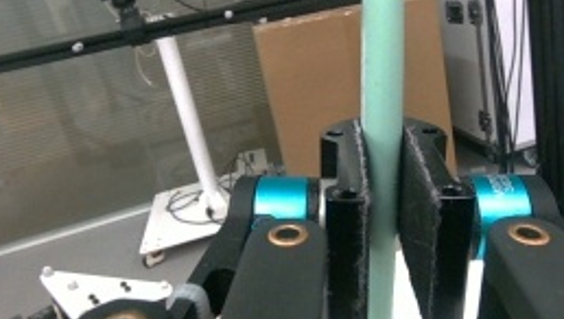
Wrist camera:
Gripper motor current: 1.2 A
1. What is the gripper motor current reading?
1.2 A
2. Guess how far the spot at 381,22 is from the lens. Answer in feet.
I'd estimate 0.3 feet.
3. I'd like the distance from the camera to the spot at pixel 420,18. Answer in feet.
It's roughly 5.8 feet from the lens.
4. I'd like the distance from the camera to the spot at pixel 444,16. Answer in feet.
Looks like 6.9 feet.
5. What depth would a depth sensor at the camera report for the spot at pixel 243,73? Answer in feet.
7.8 feet from the camera.
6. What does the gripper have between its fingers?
It has a long, pale green rod between its fingers.
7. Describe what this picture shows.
A black gripper with bright blue metal parts holds a pale green rod, with a white pole on a wheeled base and a brown cardboard sheet behind it.
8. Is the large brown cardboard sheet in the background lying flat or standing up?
It is standing up.
